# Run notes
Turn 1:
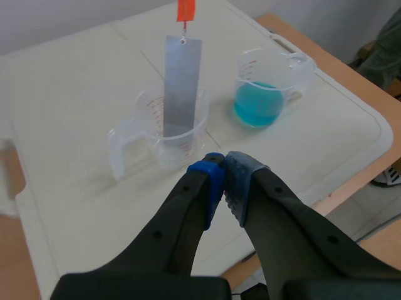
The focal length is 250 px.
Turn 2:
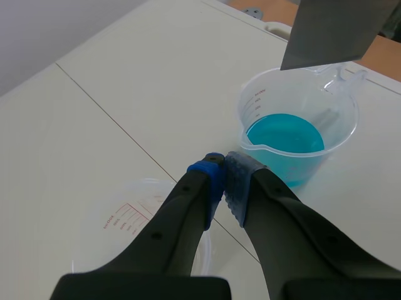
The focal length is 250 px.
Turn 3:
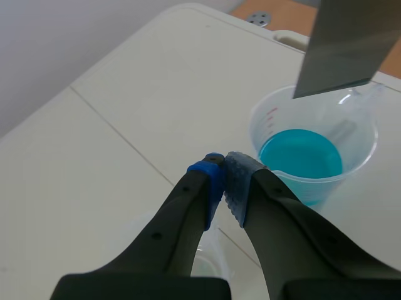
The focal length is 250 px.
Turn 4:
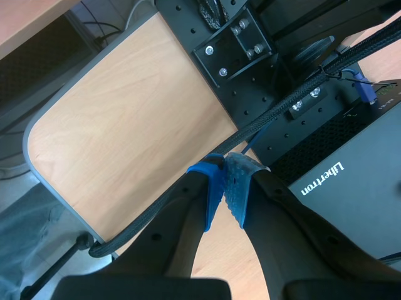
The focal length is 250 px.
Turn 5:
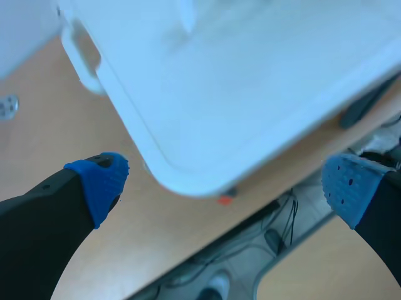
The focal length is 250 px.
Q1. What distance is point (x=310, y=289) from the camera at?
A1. 378 millimeters.

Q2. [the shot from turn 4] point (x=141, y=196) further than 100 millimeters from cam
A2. Yes.

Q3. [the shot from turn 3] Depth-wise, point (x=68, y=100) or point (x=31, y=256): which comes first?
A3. Point (x=31, y=256).

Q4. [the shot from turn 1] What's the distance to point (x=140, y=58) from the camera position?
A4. 487 millimeters.

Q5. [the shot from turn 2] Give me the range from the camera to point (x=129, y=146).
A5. 313 millimeters.

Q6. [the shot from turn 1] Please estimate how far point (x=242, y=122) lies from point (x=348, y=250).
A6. 349 millimeters.

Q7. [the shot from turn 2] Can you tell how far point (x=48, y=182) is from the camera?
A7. 304 millimeters.

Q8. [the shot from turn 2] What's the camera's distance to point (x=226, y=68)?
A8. 357 millimeters.

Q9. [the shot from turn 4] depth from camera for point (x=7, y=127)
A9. 503 millimeters.

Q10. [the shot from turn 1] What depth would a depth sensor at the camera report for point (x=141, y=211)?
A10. 316 millimeters.

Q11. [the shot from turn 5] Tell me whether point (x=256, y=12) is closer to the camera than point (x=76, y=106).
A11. Yes.

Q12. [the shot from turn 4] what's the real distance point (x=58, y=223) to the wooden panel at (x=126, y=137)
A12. 931 millimeters.

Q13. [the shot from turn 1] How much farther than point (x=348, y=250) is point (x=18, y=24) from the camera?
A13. 516 millimeters.

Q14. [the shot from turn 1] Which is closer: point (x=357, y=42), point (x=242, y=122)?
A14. Point (x=242, y=122).

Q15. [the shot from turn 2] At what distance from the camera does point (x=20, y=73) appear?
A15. 507 millimeters.

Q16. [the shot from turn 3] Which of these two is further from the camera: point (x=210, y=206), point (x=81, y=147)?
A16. Point (x=81, y=147).

